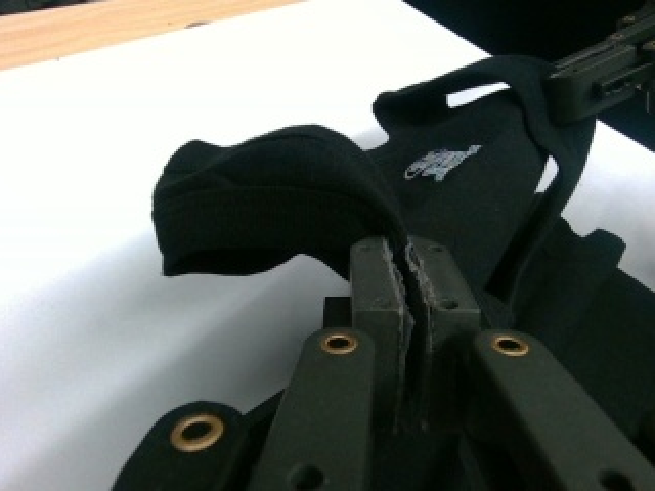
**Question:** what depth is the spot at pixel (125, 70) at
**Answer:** 0.326 m

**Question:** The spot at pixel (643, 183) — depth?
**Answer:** 0.407 m

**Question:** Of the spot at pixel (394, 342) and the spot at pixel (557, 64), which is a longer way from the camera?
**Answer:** the spot at pixel (557, 64)

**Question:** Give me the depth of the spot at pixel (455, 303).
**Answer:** 0.079 m

